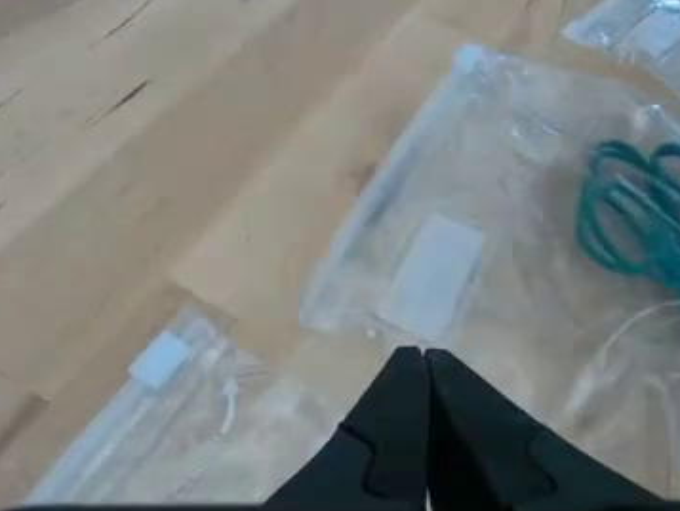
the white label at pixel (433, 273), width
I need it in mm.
21mm.
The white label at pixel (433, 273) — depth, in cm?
20.0cm.
